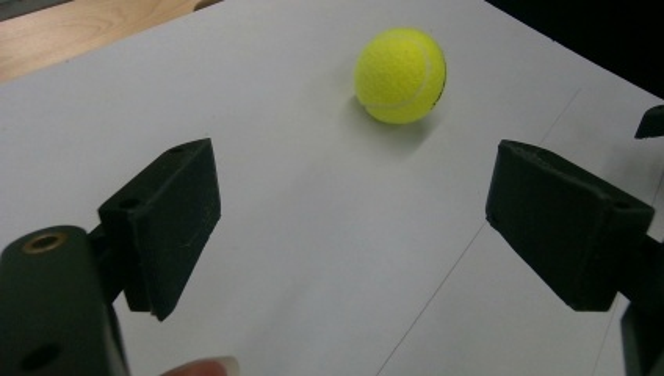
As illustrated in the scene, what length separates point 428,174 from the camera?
24.7 centimetres

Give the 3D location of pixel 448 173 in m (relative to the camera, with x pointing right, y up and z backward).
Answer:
(0.086, 0.011, -0.251)

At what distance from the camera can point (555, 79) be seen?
341mm

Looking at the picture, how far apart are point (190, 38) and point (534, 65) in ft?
1.10

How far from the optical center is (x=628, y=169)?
28.6cm

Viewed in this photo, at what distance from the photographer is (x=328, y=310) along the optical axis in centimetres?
18.4

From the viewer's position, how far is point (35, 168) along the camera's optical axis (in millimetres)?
202

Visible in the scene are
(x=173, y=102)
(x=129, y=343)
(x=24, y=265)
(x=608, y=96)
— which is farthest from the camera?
(x=608, y=96)

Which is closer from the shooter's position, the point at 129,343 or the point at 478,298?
the point at 129,343

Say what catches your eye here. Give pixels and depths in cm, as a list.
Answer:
- bare ball [400, 75]: 22.0 cm

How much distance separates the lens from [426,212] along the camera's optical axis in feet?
0.75

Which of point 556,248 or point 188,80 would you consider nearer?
point 556,248

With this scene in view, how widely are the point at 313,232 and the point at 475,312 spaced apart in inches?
4.17

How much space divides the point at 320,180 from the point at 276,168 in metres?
0.03

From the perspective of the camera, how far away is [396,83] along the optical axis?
0.22 m

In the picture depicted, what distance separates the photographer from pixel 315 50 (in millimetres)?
301

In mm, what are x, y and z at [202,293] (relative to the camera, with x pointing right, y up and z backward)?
(-68, -56, -178)

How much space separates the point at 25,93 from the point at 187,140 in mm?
116
